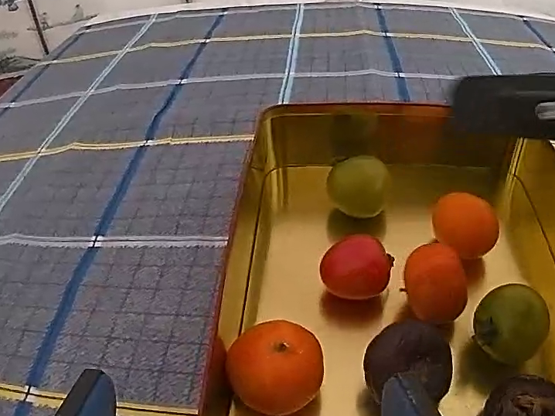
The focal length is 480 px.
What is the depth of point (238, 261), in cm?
21.1
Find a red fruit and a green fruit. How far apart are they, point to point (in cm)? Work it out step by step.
Red fruit: at (358, 264), depth: about 21.5 cm
Green fruit: at (512, 316), depth: about 17.9 cm
Difference in the image plane: about 6.6 cm
Depth difference = 21.5 - 17.9 = 3.6 cm
Total distance = sqrt(difference in the image plane^2 + depth difference^2) = sqrt(6.6^2 + 3.6^2) = 7.5 cm
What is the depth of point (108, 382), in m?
0.108
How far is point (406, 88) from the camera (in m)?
0.381
